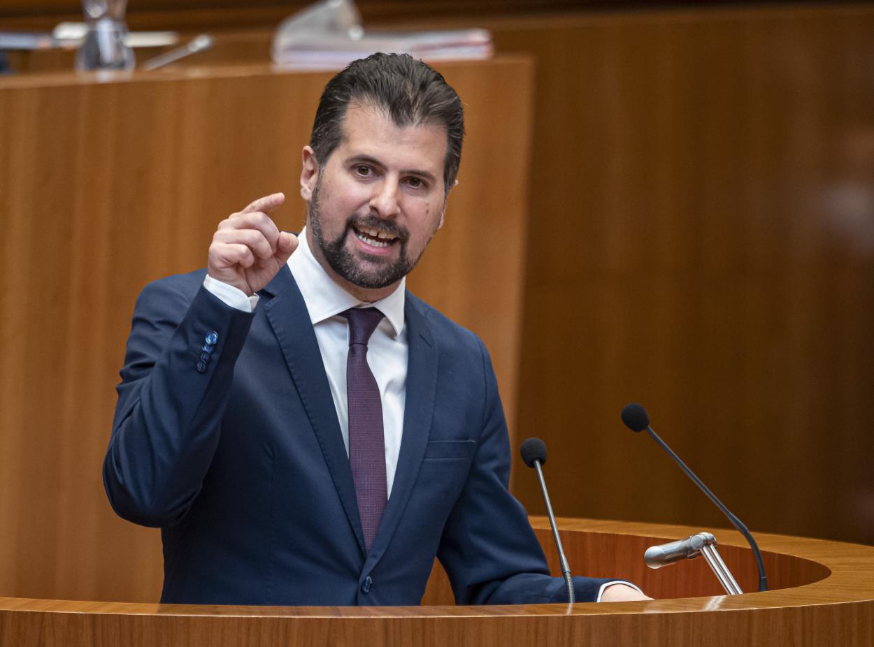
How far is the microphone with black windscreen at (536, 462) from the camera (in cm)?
739.5
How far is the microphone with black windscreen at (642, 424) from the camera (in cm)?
747.0
